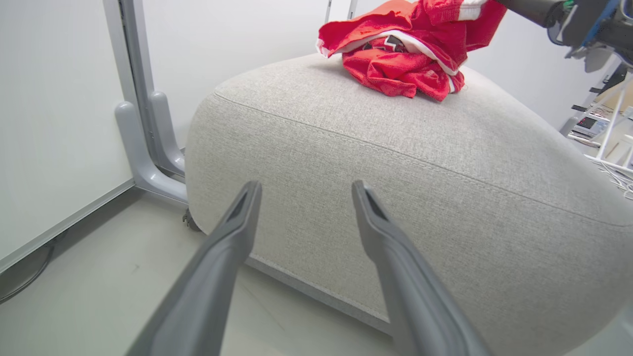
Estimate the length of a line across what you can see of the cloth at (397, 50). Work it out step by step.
True span ≈ 20.5 cm
Opposite edges: (318, 50), (470, 50)
Span in the image = 470 − 318 = 152 px
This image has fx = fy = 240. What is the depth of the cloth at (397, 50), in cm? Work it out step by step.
Depth = focal length × true span ÷ span in the image = 240 × 20.5 ÷ 152 = 32.4 cm
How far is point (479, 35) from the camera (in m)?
0.30
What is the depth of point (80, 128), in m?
0.38
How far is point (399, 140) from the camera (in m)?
0.25
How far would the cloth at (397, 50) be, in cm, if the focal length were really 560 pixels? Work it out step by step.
Depth = focal length × true span ÷ span in the image = 560 × 20.5 ÷ 152 = 75.5 cm
